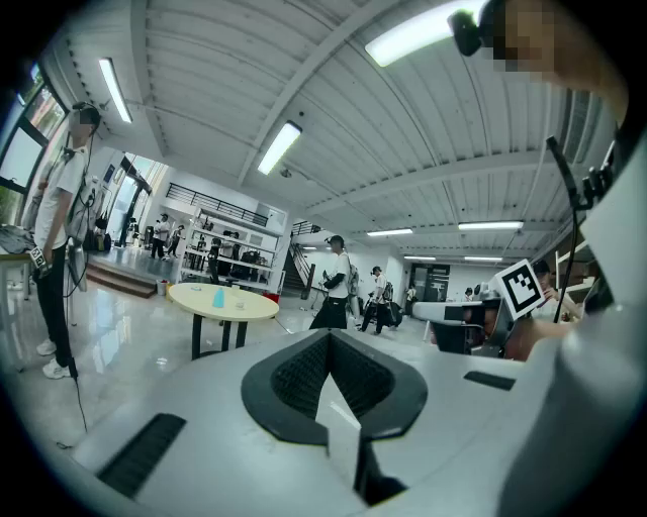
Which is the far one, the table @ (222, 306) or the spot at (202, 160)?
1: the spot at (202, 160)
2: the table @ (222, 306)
1
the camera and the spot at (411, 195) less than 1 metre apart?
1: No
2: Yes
1
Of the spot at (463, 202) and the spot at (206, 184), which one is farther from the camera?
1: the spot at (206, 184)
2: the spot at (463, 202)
1
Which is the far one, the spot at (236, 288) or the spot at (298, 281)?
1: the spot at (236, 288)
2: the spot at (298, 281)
2
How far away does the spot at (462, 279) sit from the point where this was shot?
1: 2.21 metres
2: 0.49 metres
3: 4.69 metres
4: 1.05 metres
3
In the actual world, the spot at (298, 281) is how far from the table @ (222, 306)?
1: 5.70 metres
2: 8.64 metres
1
